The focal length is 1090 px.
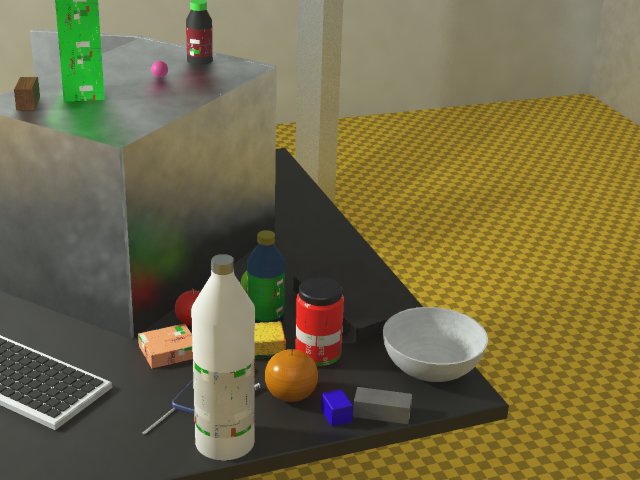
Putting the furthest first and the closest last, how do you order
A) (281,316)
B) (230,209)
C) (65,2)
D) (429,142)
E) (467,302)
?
1. (429,142)
2. (467,302)
3. (230,209)
4. (281,316)
5. (65,2)

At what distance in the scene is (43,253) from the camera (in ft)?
6.17

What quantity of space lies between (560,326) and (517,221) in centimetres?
74.0

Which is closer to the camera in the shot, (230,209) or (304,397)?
(304,397)

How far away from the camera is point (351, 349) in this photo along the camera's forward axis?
185.1cm

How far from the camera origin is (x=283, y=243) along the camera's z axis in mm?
2180

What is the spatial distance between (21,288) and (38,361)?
231 mm

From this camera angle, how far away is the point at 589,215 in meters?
4.21

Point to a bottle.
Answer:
[223, 365]

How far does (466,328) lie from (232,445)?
479 millimetres

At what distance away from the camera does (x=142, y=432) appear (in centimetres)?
163.6

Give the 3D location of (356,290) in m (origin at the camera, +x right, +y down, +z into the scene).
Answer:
(0.066, 0.091, 1.965)

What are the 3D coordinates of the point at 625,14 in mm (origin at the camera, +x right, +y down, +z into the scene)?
(1420, -1048, 5048)

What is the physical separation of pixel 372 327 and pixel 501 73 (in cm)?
355.5

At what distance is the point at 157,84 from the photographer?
1.95 m

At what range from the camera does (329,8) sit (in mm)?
3630

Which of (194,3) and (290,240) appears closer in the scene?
(194,3)

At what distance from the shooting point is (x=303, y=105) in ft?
12.96
